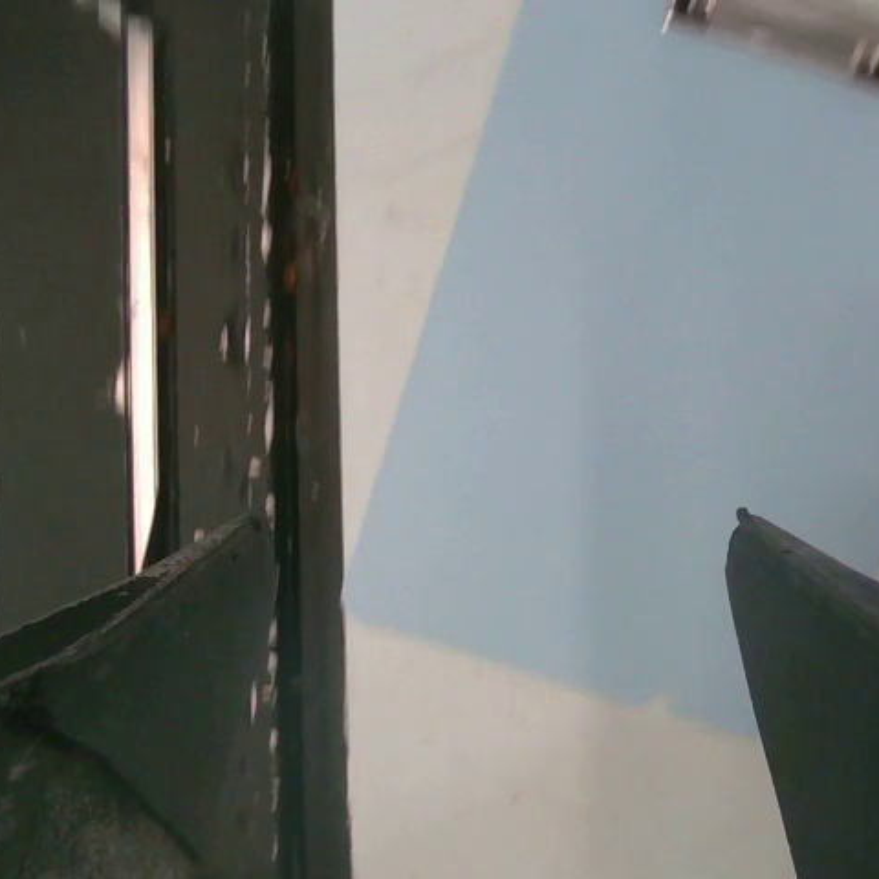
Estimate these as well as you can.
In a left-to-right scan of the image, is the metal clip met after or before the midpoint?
After.
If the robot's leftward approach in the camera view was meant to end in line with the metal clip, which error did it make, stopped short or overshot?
Overshot.
